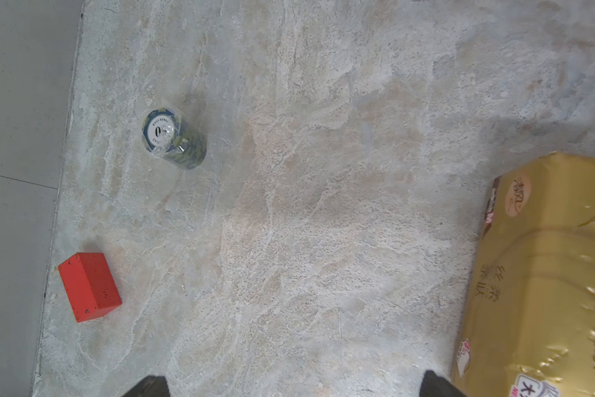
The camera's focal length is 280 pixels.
Prompt: Is it correct to say that the mid-table gold pack sits nearer to the camera than the red block located at (89, 286)?
Response: Yes.

Prompt: Which of the red block located at (89, 286) or the mid-table gold pack would come nearer the other if slid rightward in the camera's view?
Response: The red block.

Prompt: Which horizontal direction in the camera image points from the red block located at (89, 286) toward the mid-table gold pack: right or left?
Response: Right.

Prompt: Would it be accurate to say the mid-table gold pack is farther from the camera than the red block located at (89, 286)?
Response: No.

